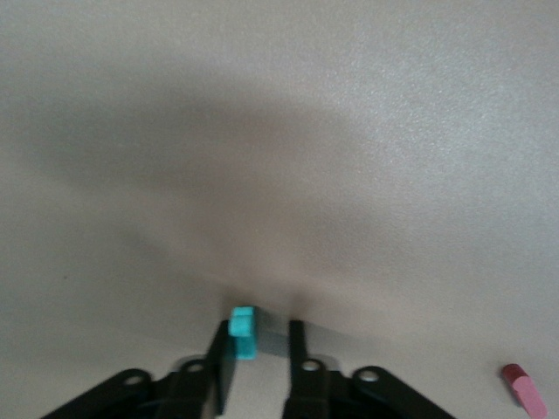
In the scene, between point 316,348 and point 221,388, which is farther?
point 316,348

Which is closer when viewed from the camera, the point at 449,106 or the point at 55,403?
the point at 449,106

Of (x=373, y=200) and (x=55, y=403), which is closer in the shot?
(x=373, y=200)

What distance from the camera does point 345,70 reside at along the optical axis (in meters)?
0.12

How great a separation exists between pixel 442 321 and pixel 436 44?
0.12 metres

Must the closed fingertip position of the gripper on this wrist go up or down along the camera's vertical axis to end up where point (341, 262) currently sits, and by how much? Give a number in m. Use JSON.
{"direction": "up", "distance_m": 0.041}

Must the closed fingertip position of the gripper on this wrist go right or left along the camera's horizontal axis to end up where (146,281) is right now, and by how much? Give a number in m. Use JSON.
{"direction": "left", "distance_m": 0.050}

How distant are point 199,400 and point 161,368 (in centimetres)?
8.1

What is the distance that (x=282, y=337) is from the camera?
158 mm

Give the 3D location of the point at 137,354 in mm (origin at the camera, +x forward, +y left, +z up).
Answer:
(161, 69, -68)

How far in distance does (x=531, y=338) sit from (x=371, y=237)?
0.306 ft

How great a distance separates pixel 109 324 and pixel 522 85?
0.20m

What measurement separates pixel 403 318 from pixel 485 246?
0.155ft

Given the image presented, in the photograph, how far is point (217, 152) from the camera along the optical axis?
0.436 ft

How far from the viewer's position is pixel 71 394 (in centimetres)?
16.8

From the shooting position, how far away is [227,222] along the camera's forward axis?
0.464 ft

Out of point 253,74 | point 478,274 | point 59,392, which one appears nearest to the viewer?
point 253,74

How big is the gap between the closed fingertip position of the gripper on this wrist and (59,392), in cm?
10.5

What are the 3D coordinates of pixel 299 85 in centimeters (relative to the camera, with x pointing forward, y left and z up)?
(12.6, -0.6, 4.7)

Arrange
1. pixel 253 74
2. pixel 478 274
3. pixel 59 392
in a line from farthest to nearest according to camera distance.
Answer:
pixel 59 392 → pixel 478 274 → pixel 253 74

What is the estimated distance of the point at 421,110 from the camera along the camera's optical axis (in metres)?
0.13

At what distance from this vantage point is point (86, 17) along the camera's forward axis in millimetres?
120

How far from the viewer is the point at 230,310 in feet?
0.50

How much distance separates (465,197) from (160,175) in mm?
124

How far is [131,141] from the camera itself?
13.2 cm

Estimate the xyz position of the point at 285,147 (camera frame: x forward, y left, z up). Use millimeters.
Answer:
(132, -1, 26)

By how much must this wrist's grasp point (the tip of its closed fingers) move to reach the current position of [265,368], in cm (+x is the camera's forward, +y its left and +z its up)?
(-0.2, -0.2, -1.3)
